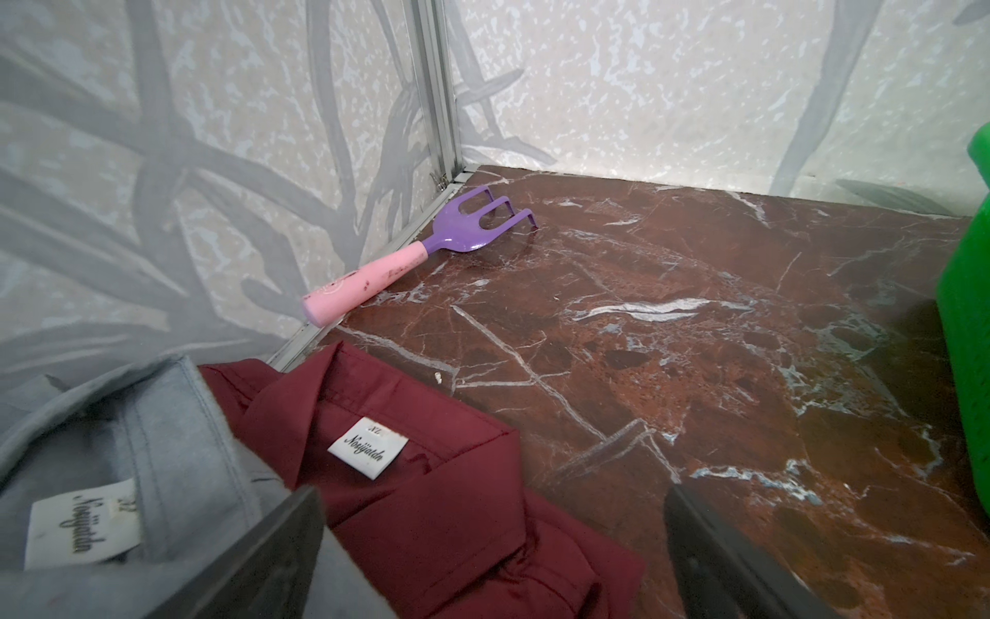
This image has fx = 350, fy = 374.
Question: lateral offset of the purple toy rake at [471, 230] from the end effector's fingertips. I need it in mm. No need to be exact.
Answer: left by 16

Question: can u tell if the grey shirt at [160, 428] is left or right of gripper
Answer: left

Question: What lateral offset do the fingertips have to make up to be aligned with the dark red shirt at [428, 509] (mm)? No need to be exact.
Answer: left by 26

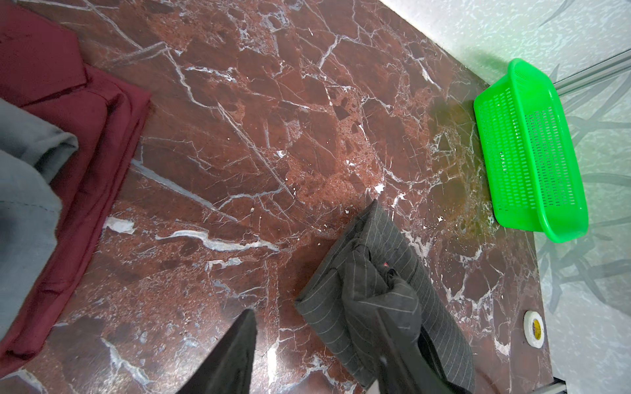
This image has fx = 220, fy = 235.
Question: lateral offset of the dark red shirt at [95, 143] from the end effector's fingertips. I need it in mm. No need to be exact.
Answer: left by 184

